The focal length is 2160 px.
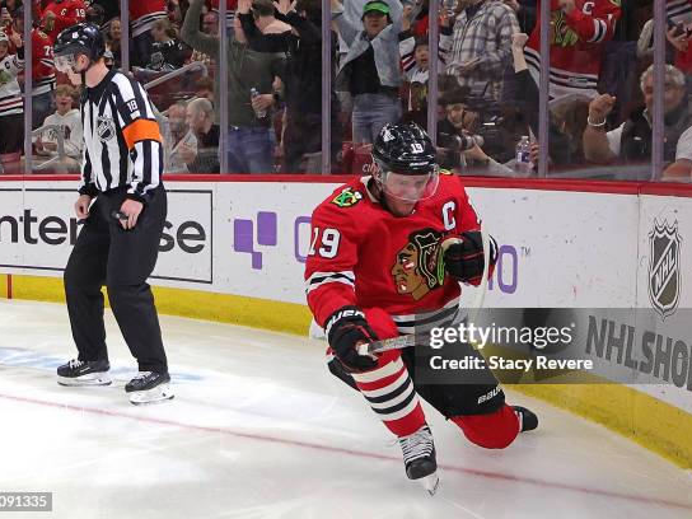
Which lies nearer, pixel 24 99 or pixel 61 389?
pixel 61 389

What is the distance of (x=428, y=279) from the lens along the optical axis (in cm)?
553

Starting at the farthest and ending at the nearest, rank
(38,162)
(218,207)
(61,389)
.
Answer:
1. (38,162)
2. (218,207)
3. (61,389)

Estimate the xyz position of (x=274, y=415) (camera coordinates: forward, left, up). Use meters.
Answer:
(7.17, 0.24, -0.52)

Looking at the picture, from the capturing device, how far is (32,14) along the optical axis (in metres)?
13.5

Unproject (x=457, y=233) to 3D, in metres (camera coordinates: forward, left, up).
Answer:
(5.57, -0.29, 0.07)

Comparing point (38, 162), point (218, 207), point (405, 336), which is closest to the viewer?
point (405, 336)

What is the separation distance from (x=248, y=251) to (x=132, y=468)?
521cm

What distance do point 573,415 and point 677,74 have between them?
1.19 m

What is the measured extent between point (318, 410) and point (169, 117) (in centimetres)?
550

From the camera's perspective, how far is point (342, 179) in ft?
32.9

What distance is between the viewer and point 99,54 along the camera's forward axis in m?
7.45

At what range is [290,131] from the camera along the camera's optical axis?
11203 mm

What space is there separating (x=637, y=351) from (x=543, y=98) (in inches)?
84.4

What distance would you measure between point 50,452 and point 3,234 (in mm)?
7305

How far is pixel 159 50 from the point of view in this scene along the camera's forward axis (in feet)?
41.4

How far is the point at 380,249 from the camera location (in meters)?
5.42

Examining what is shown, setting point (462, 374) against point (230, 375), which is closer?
point (462, 374)

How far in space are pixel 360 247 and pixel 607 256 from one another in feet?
5.04

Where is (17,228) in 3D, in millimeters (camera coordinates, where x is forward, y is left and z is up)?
(13171, 2006, 190)

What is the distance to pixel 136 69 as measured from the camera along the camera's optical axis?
12.8m

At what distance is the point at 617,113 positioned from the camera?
7.52 meters

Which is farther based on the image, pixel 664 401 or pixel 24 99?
pixel 24 99
